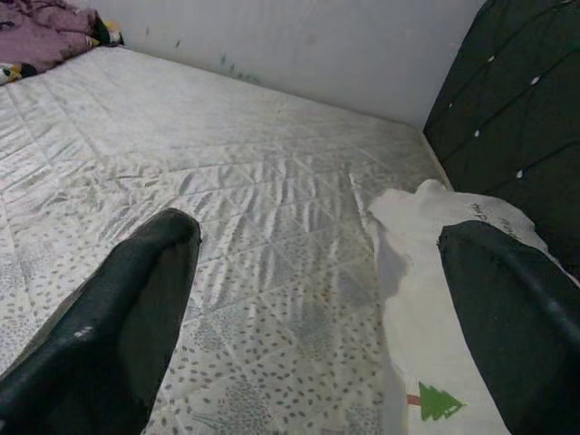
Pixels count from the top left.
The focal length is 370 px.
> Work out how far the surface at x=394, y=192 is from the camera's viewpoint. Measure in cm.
Depth: 80 cm.
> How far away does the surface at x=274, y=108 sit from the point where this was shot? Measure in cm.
Depth: 132 cm.
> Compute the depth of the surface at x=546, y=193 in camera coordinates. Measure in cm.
That's 75 cm.
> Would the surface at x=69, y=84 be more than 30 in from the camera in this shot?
yes
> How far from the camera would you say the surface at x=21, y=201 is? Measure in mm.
657 mm or so.
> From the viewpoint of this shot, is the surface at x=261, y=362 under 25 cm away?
no
